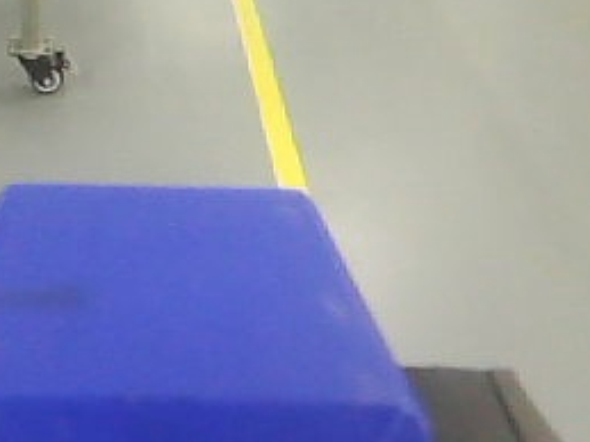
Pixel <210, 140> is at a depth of 213 cm.
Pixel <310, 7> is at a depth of 269 cm.
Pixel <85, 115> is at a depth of 215 cm.
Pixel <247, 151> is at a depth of 212 cm.
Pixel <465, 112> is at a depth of 234 cm.
